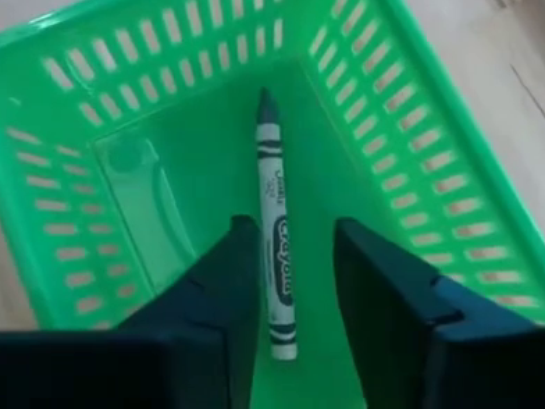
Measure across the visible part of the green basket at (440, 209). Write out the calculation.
Actual size ~ 11.5 cm
Edges: (22, 283), (468, 110)
Size in pixels = sqrt((468 - 22)**2 + (283 - 110)**2) = 478 px
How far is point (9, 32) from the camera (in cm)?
11.2
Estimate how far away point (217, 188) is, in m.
0.161
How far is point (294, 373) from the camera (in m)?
0.149
